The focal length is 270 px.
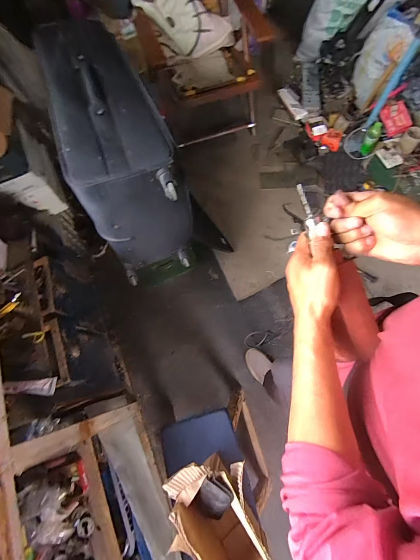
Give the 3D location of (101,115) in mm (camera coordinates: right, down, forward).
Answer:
(-269, -407, 657)

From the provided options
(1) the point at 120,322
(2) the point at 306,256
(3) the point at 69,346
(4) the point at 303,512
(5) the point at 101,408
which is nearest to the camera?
(4) the point at 303,512

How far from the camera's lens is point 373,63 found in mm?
1226

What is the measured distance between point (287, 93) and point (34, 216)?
1466 mm

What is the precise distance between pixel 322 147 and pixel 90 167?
1.302m

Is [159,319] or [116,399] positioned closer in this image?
[116,399]

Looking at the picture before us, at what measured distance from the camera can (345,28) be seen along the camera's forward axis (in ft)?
4.305

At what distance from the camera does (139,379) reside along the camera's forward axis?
3.839ft

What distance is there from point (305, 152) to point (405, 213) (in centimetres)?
134.8

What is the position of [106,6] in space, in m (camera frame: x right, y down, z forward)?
(-0.457, -1.204, 1.172)

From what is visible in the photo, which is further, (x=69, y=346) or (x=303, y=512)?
(x=69, y=346)

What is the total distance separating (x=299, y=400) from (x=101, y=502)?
2.421 ft

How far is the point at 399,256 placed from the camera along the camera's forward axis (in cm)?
31.4

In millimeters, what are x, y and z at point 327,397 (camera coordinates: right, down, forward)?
(125, 125, 283)

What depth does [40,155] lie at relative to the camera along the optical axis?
990mm

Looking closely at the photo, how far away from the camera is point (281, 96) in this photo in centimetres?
153.6

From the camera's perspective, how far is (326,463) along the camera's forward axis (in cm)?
24.6

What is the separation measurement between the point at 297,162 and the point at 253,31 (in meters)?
0.624

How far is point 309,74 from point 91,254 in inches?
58.92

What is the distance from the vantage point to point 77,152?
24.35 inches

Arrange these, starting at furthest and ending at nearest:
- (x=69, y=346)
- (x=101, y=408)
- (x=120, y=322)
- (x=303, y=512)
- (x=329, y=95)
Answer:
(x=329, y=95) → (x=120, y=322) → (x=101, y=408) → (x=69, y=346) → (x=303, y=512)

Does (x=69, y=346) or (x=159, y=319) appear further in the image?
(x=159, y=319)

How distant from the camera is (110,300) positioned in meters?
1.234
